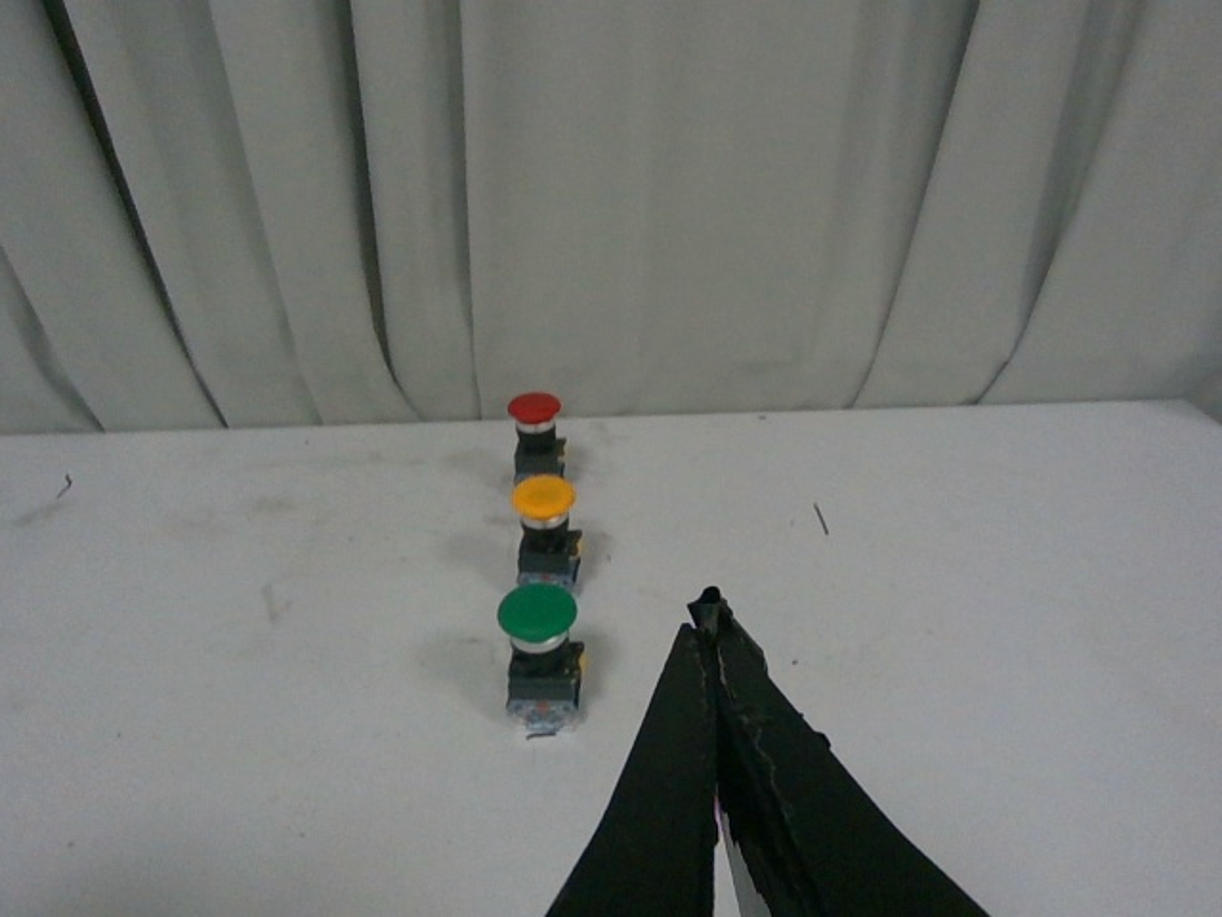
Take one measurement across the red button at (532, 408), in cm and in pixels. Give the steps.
True size ≈ 3.6 cm
Edge pixels: (508, 408), (558, 408)
Apparent size = 558 − 508 = 50 px
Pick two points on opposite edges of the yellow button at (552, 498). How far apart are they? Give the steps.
True size ≈ 3.7 cm
Edge pixels: (512, 498), (575, 498)
Apparent size = 575 − 512 = 63 px
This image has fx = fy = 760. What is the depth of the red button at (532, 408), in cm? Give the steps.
Distance = focal length × true size / apparent size = 760 × 3.6 / 50 = 54.7 cm
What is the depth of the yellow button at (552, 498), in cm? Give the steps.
Distance = focal length × true size / apparent size = 760 × 3.7 / 63 = 44.6 cm
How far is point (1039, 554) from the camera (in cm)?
51.7
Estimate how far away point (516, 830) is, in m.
0.353
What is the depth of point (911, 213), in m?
0.586
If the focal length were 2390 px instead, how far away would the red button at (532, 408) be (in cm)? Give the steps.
Distance = focal length × true size / apparent size = 2390 × 3.6 / 50 = 172.1 cm
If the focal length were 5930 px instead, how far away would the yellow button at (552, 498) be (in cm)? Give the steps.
Distance = focal length × true size / apparent size = 5930 × 3.7 / 63 = 348.3 cm
